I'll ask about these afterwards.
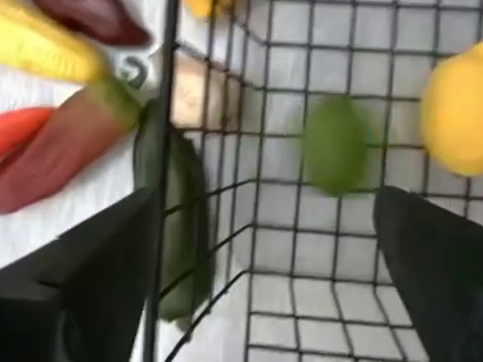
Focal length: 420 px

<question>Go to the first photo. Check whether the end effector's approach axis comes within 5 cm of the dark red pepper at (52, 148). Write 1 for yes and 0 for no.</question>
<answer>0</answer>
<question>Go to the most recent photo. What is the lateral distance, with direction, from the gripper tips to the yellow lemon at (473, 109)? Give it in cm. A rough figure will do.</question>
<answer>right 11</answer>
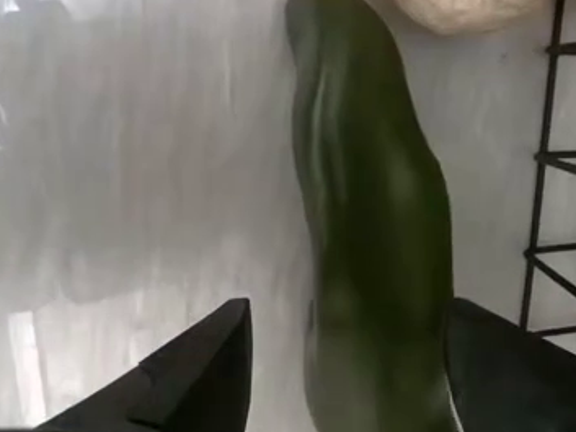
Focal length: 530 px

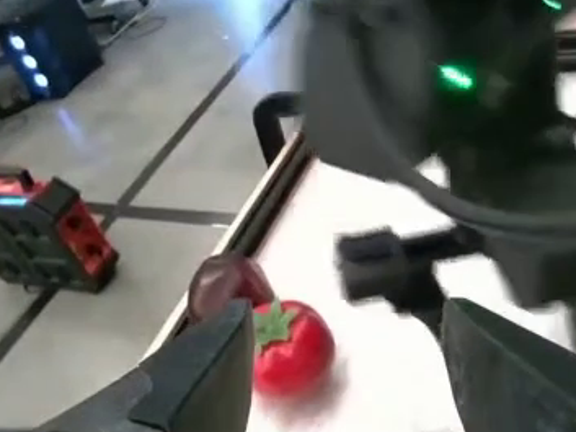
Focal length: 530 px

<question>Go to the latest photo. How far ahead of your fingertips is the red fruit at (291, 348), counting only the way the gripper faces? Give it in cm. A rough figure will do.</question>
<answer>20</answer>
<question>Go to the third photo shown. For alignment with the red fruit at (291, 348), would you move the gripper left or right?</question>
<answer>left</answer>
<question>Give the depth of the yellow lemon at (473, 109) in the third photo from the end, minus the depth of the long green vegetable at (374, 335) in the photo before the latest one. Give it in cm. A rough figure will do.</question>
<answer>9</answer>
